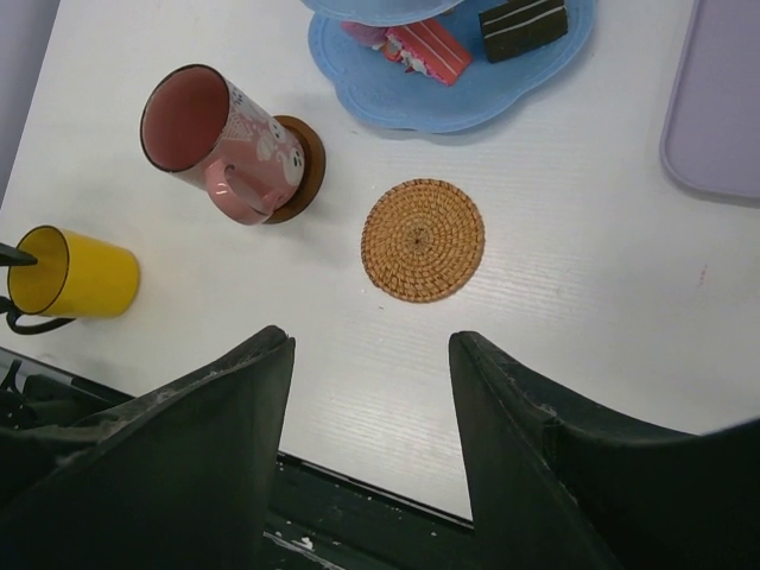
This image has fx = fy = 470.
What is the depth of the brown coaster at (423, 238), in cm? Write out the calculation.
Actual size ~ 10.6 cm
Edge pixels: (422, 179), (422, 302)
Size in pixels = 302 - 179 = 123 px
Distance = focal length * actual size / size in pixels = 470 * 10.6 / 123 = 40.5 cm
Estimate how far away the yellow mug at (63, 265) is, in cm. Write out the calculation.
Actual size ~ 9.0 cm
Edge pixels: (55, 226), (75, 317)
Size in pixels = sqrt((75 - 55)**2 + (317 - 226)**2) = 93 px
Distance = focal length * actual size / size in pixels = 470 * 9.0 / 93 = 45.5 cm
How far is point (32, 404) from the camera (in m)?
0.429
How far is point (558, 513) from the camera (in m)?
0.065
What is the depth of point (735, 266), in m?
0.313
